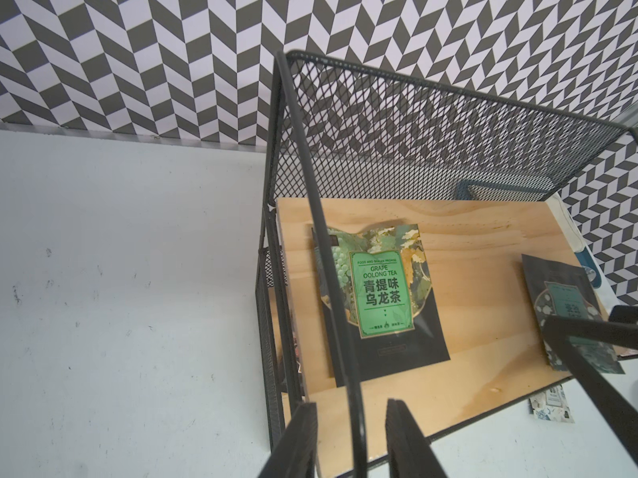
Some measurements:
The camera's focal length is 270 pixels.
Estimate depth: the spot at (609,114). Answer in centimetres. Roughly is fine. It's about 55 centimetres away.
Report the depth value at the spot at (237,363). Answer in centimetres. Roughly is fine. That's 28 centimetres.
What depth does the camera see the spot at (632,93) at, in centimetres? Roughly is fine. Looks like 51 centimetres.
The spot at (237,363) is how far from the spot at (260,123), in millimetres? Roughly 319 millimetres in a straight line.
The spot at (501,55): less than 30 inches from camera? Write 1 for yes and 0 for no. 1
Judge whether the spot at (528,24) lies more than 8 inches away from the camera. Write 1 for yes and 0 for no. 1
